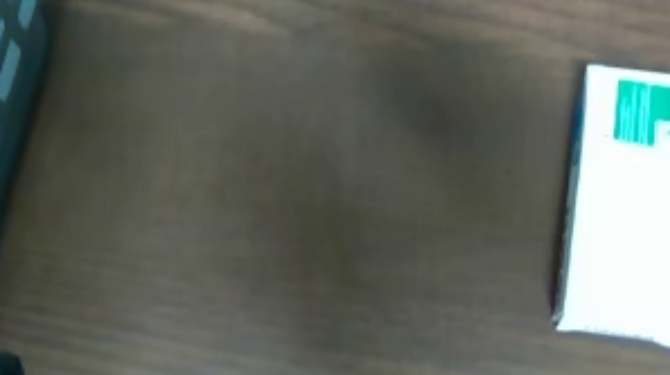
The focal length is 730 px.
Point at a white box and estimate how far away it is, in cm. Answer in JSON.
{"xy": [623, 290], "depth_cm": 30.2}
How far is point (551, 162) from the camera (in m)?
0.351
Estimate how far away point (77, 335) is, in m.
0.316
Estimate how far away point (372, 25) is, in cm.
37.9
